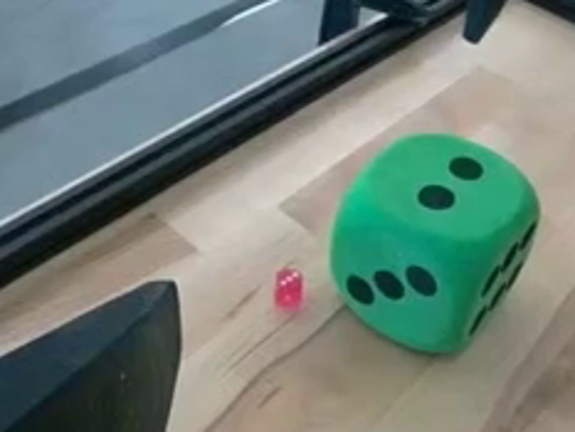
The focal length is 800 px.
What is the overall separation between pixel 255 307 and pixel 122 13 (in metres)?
1.941

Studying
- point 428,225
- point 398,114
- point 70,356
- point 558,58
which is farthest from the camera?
point 558,58

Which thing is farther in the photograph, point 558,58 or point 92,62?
point 92,62

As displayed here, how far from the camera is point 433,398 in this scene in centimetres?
38.1

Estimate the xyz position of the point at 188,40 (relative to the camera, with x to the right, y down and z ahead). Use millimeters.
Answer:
(-258, -467, 2138)

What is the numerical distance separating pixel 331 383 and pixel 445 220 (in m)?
0.096

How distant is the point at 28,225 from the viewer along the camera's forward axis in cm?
42.4

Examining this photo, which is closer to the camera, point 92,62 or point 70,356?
point 70,356

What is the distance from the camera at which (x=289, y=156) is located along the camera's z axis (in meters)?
0.500

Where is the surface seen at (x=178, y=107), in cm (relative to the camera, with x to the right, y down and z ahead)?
(-25.3, -25.9, 191.8)

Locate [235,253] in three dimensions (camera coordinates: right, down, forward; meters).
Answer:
(-0.027, 0.020, 0.441)

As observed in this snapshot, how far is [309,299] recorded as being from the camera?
0.421 m

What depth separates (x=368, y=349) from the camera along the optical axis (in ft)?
1.311

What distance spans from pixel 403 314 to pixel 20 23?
6.545ft

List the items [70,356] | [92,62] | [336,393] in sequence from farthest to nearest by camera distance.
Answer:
[92,62] → [336,393] → [70,356]

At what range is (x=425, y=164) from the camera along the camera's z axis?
0.382 meters

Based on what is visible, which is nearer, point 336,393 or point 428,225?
point 428,225

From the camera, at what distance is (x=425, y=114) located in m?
0.540

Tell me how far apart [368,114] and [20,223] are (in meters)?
0.233

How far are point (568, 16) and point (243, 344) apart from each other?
42.4 cm

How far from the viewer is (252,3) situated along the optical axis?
230.2cm

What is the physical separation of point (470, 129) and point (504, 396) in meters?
0.209

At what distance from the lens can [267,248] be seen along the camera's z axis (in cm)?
44.6
